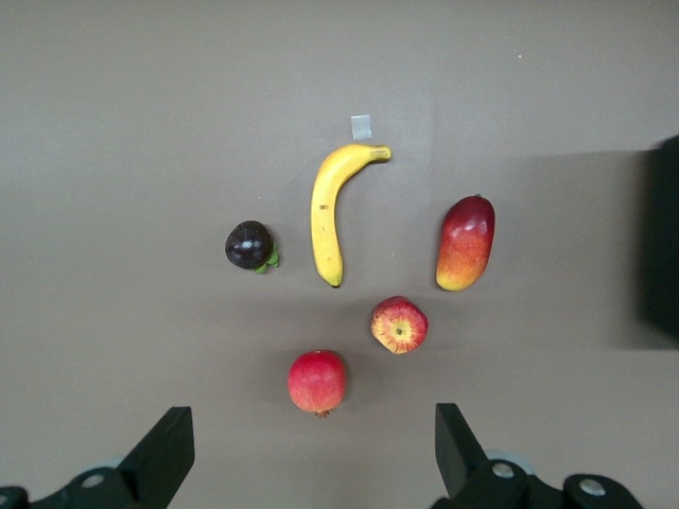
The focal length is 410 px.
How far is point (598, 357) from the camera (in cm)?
55.3
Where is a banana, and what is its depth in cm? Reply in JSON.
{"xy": [352, 158], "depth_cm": 50.9}
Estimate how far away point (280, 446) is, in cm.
59.7
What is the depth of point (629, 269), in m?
0.535
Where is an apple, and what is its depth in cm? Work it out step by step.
Location: (399, 326)
Opposite edges: (378, 304), (420, 345)
Apparent size = √((420 - 378)² + (345 - 304)²) = 59 px
Actual size ≈ 7.1 cm
Depth = focal length · actual size / apparent size = 410 · 7.1 / 59 = 49.3 cm
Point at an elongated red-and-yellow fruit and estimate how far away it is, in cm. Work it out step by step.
Location: (468, 230)
Opposite edges: (460, 289), (472, 196)
Apparent size = √((472 - 460)² + (289 - 196)²) = 94 px
Actual size ≈ 11.6 cm
Depth = focal length · actual size / apparent size = 410 · 11.6 / 94 = 50.6 cm
